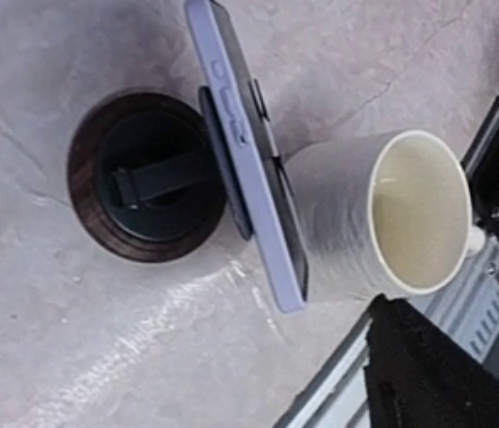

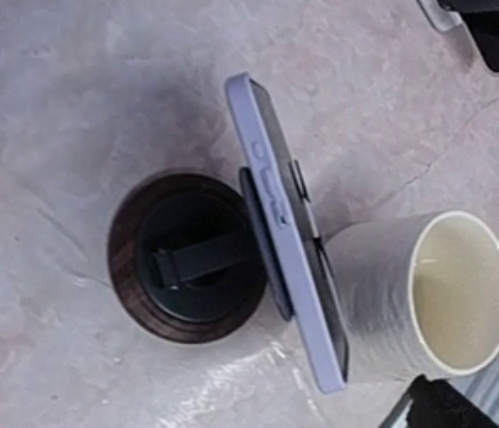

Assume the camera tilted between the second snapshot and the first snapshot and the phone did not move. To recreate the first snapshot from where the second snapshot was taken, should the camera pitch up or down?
down
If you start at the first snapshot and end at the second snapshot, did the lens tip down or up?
up
